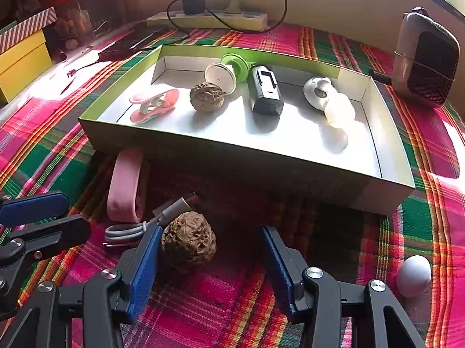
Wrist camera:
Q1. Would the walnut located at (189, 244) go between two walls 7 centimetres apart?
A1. yes

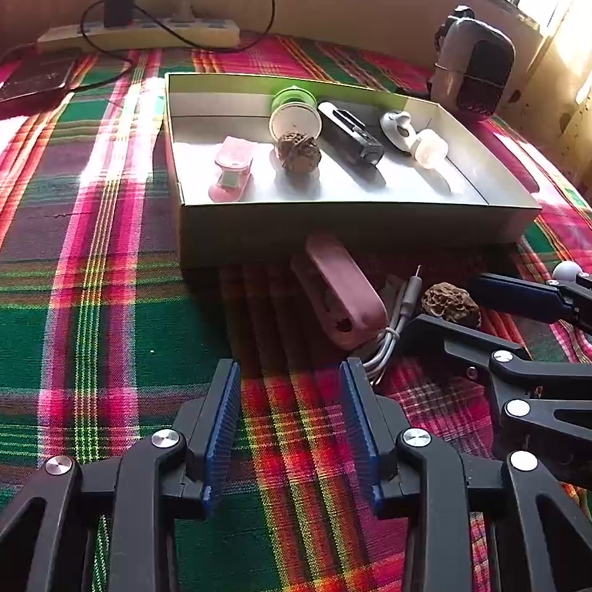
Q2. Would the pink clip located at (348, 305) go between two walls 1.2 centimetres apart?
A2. no

